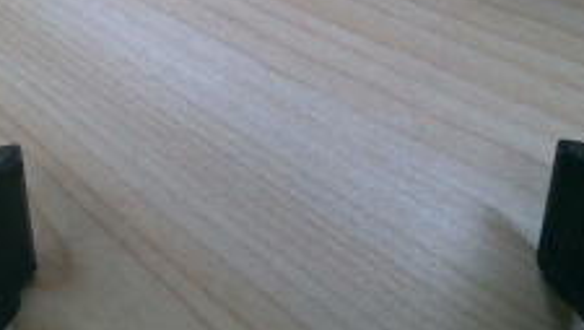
Would you say point x=63, y=154 sits under 0.2 metres away from the camera?
A: No B: Yes
Answer:
B
How far is point x=333, y=323 from where the picture was taken?
A: 0.224 metres B: 1.042 metres C: 0.484 metres D: 0.104 metres
Answer:
D
Tell me the distance between the camera and point x=338, y=253.
A: 0.064 metres B: 0.109 metres
Answer:
B
From the camera's point of view, is point x=561, y=190 more than 0.05 metres away?
A: Yes B: No
Answer:
A
Tell me the distance from the viewpoint to point x=273, y=149.
A: 0.116 metres B: 0.165 metres C: 0.081 metres D: 0.057 metres
Answer:
A
which of point x=577, y=63 and point x=284, y=292 does the camera see from farther away
A: point x=284, y=292 B: point x=577, y=63
Answer:
B
